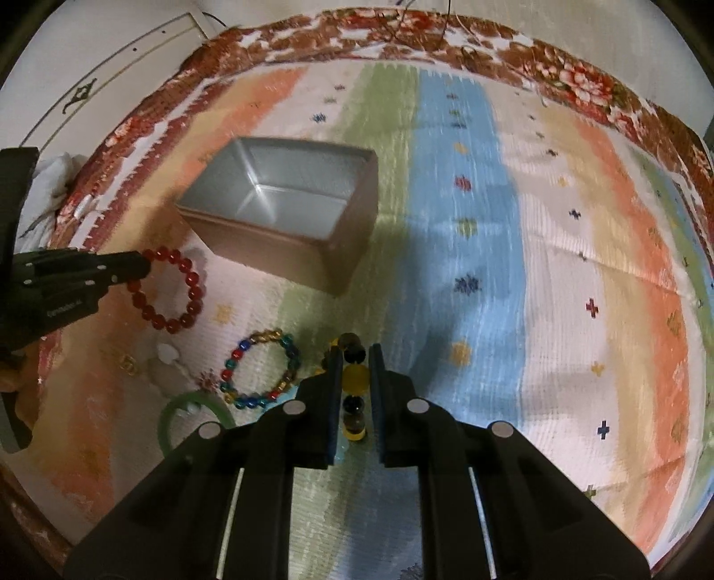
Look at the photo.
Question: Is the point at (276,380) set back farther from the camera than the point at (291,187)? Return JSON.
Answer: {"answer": false}

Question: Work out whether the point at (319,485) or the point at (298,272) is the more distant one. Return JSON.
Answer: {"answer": "point at (298,272)"}

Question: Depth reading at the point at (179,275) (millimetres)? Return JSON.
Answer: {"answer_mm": 230}

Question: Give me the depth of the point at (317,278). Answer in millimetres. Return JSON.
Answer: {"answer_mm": 198}

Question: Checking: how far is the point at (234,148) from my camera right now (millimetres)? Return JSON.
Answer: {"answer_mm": 216}

